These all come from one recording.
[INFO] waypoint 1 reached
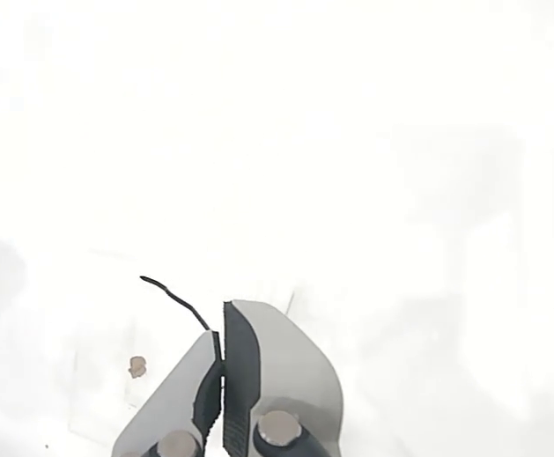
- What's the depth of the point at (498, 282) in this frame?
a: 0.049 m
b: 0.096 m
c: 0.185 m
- c
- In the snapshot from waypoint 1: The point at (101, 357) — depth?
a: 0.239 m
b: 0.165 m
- a
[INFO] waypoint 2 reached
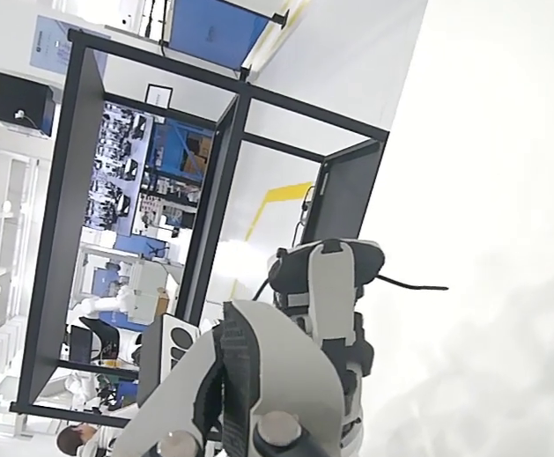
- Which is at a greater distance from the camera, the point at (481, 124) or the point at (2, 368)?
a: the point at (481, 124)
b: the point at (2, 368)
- b
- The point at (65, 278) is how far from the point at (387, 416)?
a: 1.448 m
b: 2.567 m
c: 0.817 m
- c
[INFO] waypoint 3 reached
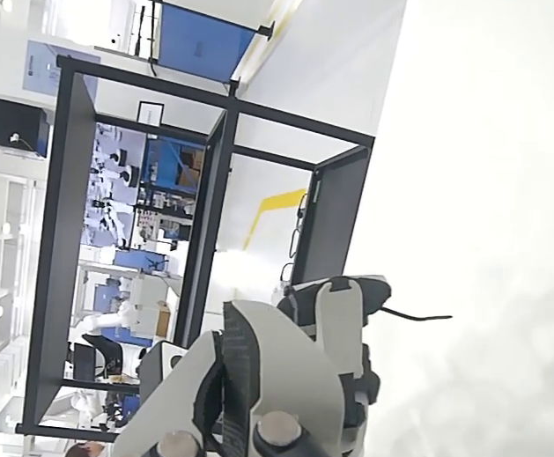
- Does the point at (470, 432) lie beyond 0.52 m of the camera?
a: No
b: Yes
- a
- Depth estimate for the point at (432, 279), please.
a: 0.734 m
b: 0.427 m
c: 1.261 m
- b
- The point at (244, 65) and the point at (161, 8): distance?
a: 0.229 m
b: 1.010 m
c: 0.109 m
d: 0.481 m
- b
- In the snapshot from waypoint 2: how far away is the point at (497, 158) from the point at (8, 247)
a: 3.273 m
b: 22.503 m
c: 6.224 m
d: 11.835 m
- c
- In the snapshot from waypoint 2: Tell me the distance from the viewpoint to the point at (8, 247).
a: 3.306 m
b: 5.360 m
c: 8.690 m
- b
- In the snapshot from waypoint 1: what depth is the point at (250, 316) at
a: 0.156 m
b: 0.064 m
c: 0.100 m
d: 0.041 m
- c
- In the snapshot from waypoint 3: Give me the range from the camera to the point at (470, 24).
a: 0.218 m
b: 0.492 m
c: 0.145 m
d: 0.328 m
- b
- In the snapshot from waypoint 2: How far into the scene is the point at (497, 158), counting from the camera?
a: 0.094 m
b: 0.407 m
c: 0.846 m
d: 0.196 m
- b
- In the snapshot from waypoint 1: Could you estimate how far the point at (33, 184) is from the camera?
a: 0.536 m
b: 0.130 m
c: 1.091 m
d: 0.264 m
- d
